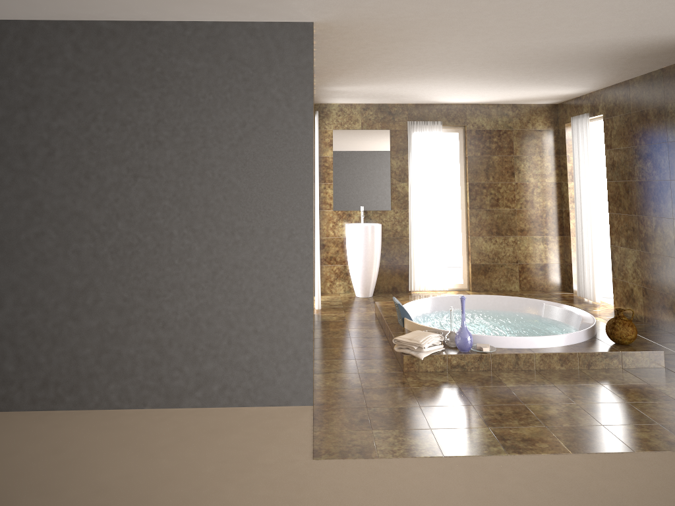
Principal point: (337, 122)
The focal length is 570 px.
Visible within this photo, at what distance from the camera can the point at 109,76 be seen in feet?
12.5

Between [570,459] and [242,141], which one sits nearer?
[570,459]

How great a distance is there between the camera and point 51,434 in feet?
10.5

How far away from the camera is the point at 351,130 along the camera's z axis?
7.66 m

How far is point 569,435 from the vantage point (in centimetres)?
317

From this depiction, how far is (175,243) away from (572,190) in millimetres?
5618

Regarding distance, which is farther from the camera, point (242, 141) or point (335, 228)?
point (335, 228)

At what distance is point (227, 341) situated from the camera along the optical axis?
11.9 ft

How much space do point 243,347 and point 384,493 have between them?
1.36 metres

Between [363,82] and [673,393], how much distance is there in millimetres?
3780

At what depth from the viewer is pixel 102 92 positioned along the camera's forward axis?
3.78 metres

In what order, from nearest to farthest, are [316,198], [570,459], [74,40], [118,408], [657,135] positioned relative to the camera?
1. [570,459]
2. [118,408]
3. [74,40]
4. [657,135]
5. [316,198]

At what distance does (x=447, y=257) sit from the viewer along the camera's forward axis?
33.0 feet

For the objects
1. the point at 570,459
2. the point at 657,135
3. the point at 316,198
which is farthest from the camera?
the point at 316,198

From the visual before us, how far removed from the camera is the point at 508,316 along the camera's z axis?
5.72 metres

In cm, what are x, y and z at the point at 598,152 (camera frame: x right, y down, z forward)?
(340, 40, 740)

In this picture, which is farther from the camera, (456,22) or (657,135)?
(657,135)

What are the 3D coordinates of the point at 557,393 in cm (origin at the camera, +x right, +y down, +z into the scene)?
(147, 181, 381)

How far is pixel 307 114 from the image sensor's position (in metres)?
3.82

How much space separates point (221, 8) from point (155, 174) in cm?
116

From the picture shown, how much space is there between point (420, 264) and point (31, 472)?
5.37 meters

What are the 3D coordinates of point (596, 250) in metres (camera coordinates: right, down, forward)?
(3.05, 1.51, 6.71)

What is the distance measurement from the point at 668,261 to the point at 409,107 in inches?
139
